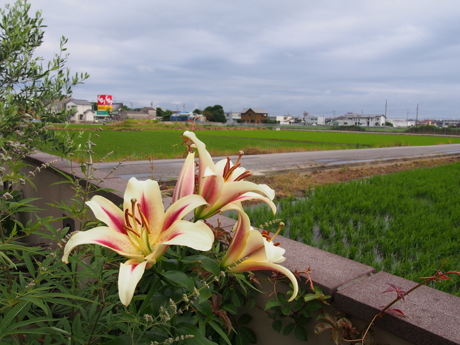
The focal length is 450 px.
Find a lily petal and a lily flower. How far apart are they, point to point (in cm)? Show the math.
Lily petal: at (103, 241), depth ≈ 59.8 cm
Lily flower: at (142, 230), depth ≈ 62.3 cm
Offset in the image plane ≈ 4.8 cm
Depth offset = 62.3 - 59.8 = 2.5 cm
Distance = √(offset in the image plane² + depth offset²) = √(4.8² + 2.5²) = 5.4 cm
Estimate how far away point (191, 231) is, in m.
0.598
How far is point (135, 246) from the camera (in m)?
0.623
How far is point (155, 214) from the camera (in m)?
0.636
